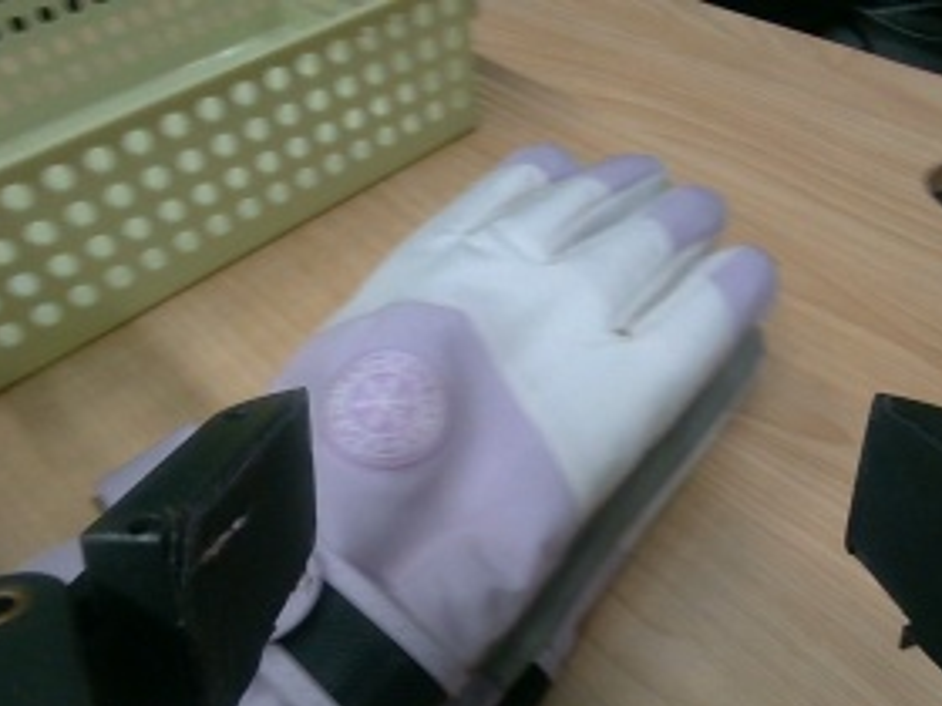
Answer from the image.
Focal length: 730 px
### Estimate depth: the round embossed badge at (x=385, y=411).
The depth is 16.5 centimetres.

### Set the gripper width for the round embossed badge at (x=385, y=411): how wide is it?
Around 2.7 centimetres across.

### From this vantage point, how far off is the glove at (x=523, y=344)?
It's 18.6 centimetres away.

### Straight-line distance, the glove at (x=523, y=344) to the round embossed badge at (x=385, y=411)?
Approximately 4.1 centimetres.

